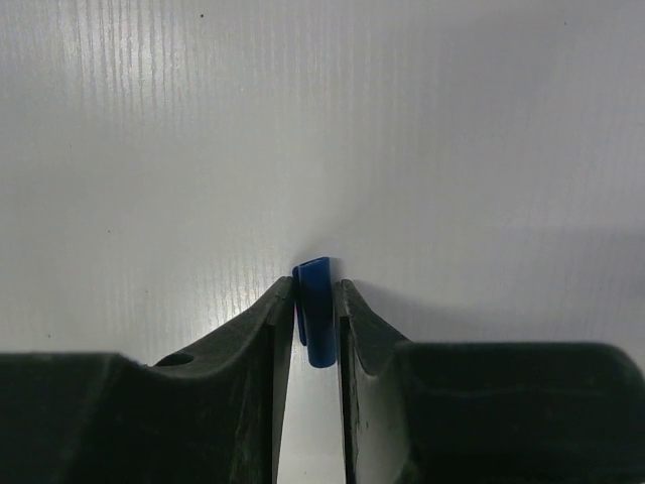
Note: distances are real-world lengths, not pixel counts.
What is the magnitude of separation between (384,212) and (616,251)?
8.3 centimetres

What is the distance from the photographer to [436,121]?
0.135 meters

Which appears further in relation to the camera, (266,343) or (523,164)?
(523,164)

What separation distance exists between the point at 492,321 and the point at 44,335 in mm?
184

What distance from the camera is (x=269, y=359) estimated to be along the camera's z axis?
0.323 ft

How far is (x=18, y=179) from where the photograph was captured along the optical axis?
0.154 meters

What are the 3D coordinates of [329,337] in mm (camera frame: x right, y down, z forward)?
(0, 37, 151)

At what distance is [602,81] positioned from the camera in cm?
12.8

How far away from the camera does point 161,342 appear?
0.163m

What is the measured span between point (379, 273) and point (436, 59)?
76 millimetres

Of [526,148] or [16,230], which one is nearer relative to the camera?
[526,148]

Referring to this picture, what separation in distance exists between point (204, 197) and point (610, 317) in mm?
156

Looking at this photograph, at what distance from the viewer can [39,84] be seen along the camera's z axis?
5.71 inches

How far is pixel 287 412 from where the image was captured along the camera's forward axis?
0.540ft

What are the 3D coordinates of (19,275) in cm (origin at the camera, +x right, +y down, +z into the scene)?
(-12.9, 1.5, 16.2)

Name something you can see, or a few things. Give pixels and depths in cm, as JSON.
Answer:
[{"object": "table", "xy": [151, 121], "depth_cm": 14.4}, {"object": "blue cap", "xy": [316, 321], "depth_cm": 14.9}]

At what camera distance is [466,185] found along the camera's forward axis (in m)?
0.139
